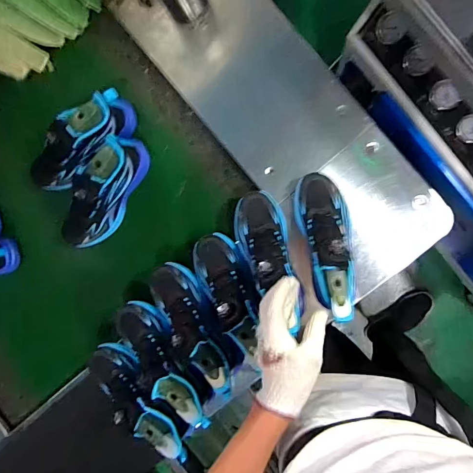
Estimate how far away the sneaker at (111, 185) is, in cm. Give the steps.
Edges: (131, 138), (75, 247)
Actual span across the line of sight ≈ 23.8 cm
Span in the image = √((131 - 75)² + (247 - 138)²) = 123 px
Focal length ≈ 360 px
Depth = focal length × actual span / span in the image = 360 × 23.8 / 123 = 69.7 cm
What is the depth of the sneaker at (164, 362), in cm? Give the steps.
Edges: (125, 303), (201, 423)
Actual span across the line of sight ≈ 25.8 cm
Span in the image = √((201 - 125)² + (423 - 303)²) = 142 px
Depth = focal length × actual span / span in the image = 360 × 25.8 / 142 = 65.4 cm
